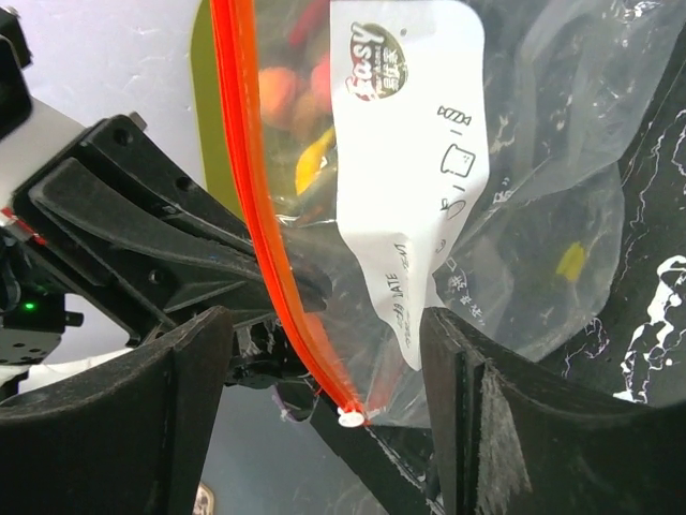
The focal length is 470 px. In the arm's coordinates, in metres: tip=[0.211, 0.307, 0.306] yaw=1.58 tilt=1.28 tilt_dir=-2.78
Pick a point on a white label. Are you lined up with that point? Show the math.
White label: pixel (407, 45)
Going straight down, the gripper lands at: (628, 346)
Error right in the picture ~ 0.033 m, after correcting for the viewing angle (in raw pixels, the point is left of the landing spot)
Error up in the picture ~ 0.086 m
Picture right, in the arm's axes = (cos(yaw), sin(yaw)) = (cos(1.58), sin(1.58)) = (-0.009, 1.000)
Picture up, in the arm's axes = (-sin(yaw), cos(yaw)) = (-1.000, -0.009)
Move = error right * picture right + error up * picture up = 0.033 * (-0.009, 1.000) + 0.086 * (-1.000, -0.009) = (-0.086, 0.032) m
New position = tip + move = (0.211, 0.307) + (-0.086, 0.032) = (0.125, 0.339) m
Length of the move = sqrt((-0.086)**2 + 0.032**2) = 0.092 m
Lined up (within 0.02 m)? 0.092 >= 0.02, so no
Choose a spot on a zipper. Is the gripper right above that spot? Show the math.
Zipper: pixel (294, 315)
Going straight down, the gripper lands at: (628, 346)
Error right in the picture ~ -0.042 m
Error up in the picture ~ 0.005 m
Picture right, in the arm's axes = (cos(yaw), sin(yaw)) = (cos(1.58), sin(1.58)) = (-0.009, 1.000)
Picture up, in the arm's axes = (-sin(yaw), cos(yaw)) = (-1.000, -0.009)
Move = error right * picture right + error up * picture up = -0.042 * (-0.009, 1.000) + 0.005 * (-1.000, -0.009) = (-0.005, -0.042) m
New position = tip + move = (0.211, 0.307) + (-0.005, -0.042) = (0.206, 0.265) m
Length of the move = sqrt((-0.005)**2 + (-0.042)**2) = 0.042 m
Lined up (within 0.02 m)? 0.042 >= 0.02, so no
